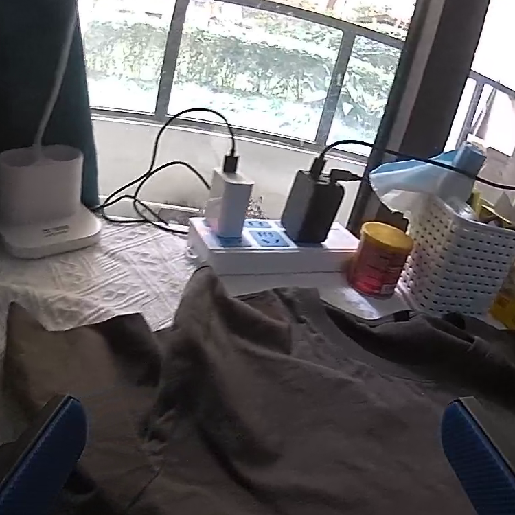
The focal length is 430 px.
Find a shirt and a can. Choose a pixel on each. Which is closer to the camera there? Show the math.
Shirt: pixel (309, 485), depth ≈ 21.4 cm
Can: pixel (382, 263), depth ≈ 39.7 cm
Depths: 21.4 < 39.7
Closer: shirt
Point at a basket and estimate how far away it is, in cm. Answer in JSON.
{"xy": [462, 263], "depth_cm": 36.8}
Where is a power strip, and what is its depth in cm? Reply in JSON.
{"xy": [268, 248], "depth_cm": 39.5}
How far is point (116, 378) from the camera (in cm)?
23.6
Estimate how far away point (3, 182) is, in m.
0.320
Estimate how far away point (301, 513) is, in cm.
19.8
